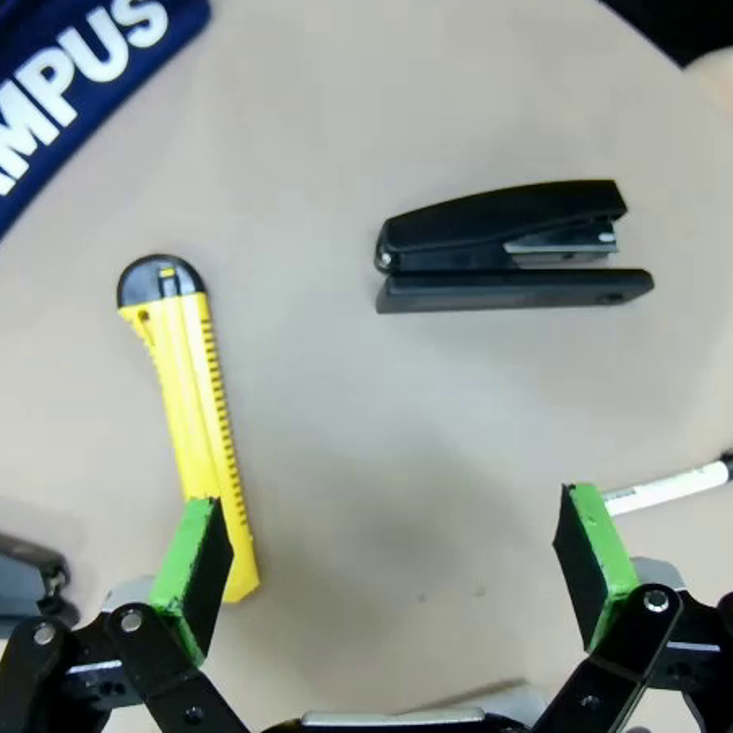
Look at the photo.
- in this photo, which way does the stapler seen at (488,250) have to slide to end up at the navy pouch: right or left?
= left
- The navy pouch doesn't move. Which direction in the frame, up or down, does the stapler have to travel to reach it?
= up
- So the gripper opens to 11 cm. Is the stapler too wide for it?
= Nope
